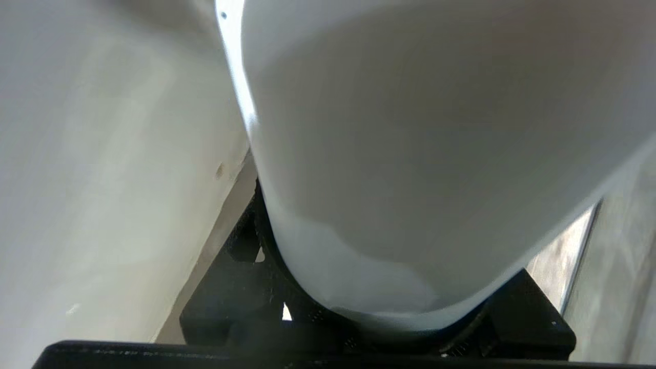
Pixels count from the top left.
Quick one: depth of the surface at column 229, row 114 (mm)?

305 mm

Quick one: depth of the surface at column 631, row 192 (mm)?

337 mm

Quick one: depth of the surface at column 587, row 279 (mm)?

320 mm

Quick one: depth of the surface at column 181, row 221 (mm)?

310 mm

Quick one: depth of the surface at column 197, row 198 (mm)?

315 mm

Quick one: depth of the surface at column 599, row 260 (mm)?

326 mm

